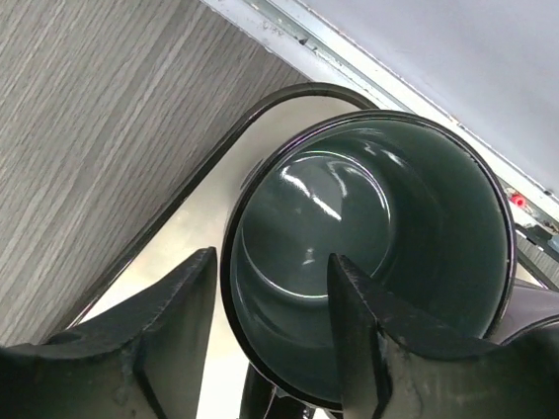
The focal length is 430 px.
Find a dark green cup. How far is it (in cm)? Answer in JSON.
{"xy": [374, 191], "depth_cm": 19.1}
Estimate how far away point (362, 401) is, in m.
0.090
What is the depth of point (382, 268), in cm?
19.6
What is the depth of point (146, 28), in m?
0.194
